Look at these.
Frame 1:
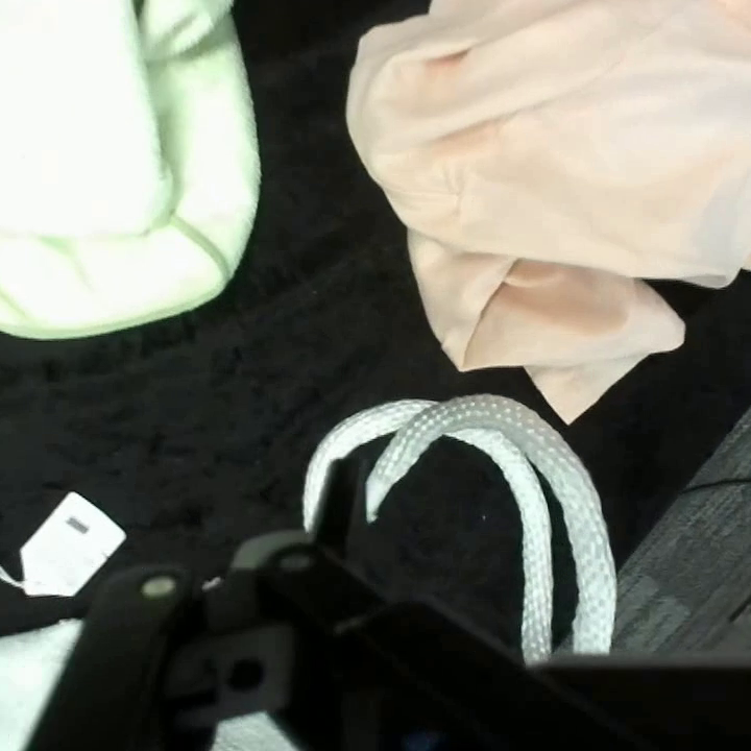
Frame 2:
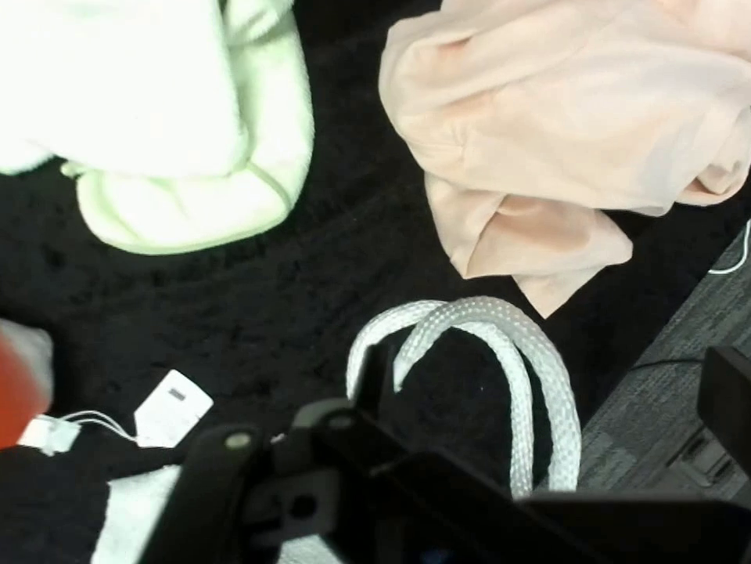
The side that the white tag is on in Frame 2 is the left.
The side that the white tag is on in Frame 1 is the left.
